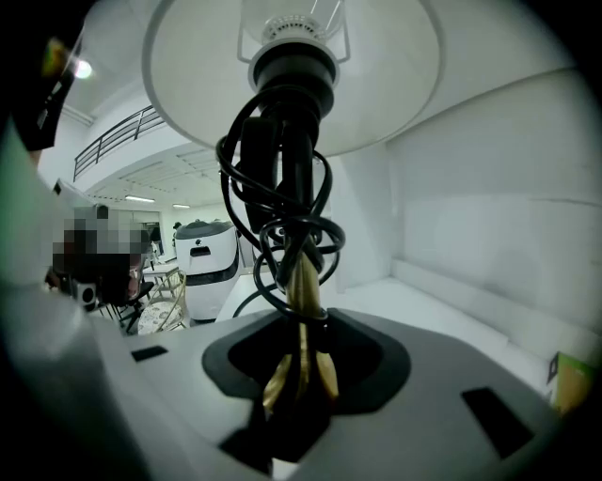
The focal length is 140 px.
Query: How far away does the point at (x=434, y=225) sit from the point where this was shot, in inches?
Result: The camera is 12.0 in from the point at (x=434, y=225).
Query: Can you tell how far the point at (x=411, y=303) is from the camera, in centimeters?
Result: Looks like 29.0 cm.
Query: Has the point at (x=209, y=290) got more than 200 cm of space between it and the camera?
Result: no
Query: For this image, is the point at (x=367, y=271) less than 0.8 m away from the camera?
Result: yes
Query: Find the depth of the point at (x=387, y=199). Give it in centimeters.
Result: I'd estimate 40.4 cm.
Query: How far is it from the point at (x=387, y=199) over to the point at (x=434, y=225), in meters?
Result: About 0.160 m.
